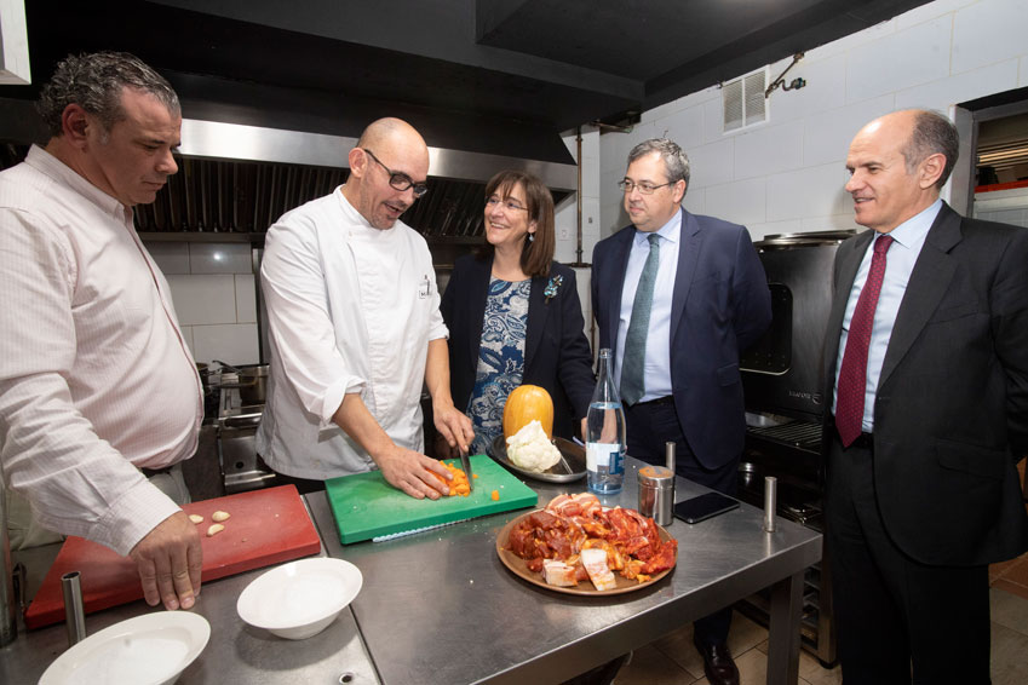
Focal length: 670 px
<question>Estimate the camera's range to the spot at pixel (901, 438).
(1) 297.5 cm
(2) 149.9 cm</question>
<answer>(2) 149.9 cm</answer>
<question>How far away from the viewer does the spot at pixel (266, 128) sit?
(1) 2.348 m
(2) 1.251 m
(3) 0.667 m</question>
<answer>(1) 2.348 m</answer>
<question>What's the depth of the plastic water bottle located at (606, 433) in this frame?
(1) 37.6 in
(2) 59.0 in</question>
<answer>(2) 59.0 in</answer>
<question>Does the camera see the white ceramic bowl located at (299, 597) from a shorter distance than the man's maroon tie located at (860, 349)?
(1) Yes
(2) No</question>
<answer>(1) Yes</answer>
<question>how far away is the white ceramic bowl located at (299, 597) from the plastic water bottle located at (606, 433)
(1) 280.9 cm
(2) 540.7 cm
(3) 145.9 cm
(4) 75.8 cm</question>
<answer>(4) 75.8 cm</answer>
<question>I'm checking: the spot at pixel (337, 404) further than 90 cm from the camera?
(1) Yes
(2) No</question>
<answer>(1) Yes</answer>
